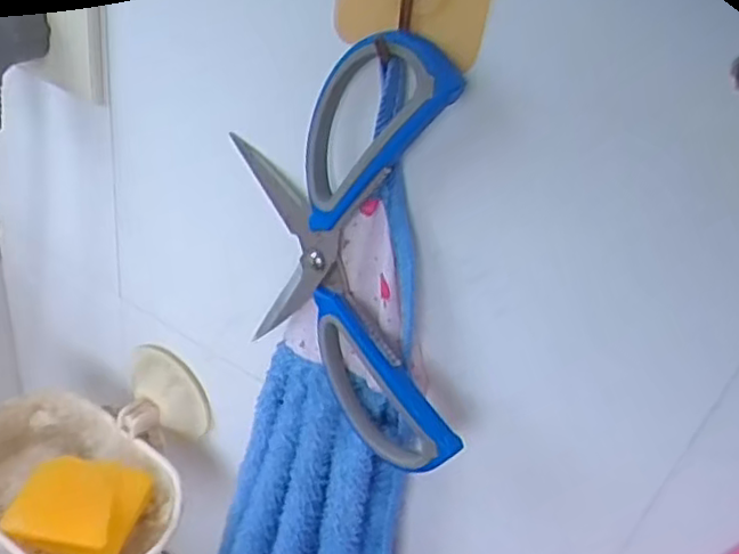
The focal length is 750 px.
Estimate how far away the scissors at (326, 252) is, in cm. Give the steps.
Opposite edges: (405, 30), (402, 470)
Real size across the view ≈ 17.6 cm
Size in the image = √((405 - 402)² + (470 - 30)²) = 440 px
Depth = focal length · real size / size in the image = 750 · 17.6 / 440 = 30.0 cm
